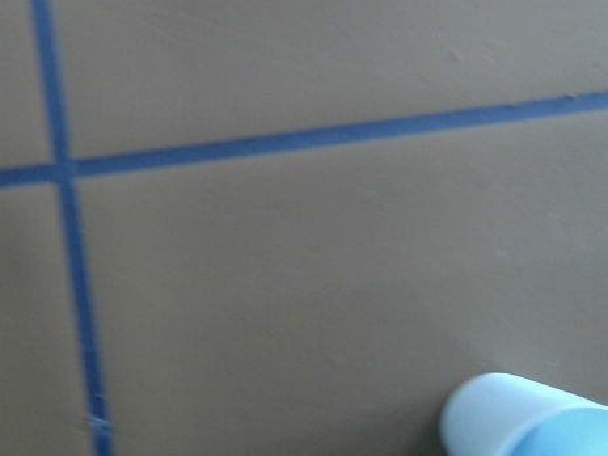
### Say the depth of the spot at 506,269. Use centimeters.
32.4

### Has the spot at 354,139 got more than 50 cm of space between it and the camera?
no

### I'm wondering how far the spot at 163,446 is from the spot at 354,139. Use centimeters.
18.4

### Estimate depth: the spot at 163,446. Use centimeters.
30.2

### So how far away from us is the spot at 439,43 in this picture, in centimeters?
31.6

### Checking: how far is the spot at 17,164 from my camera right now, in centimeters?
28.9

### How far does the spot at 92,224 lie from the point of view of this shot, in centimeters?
29.4

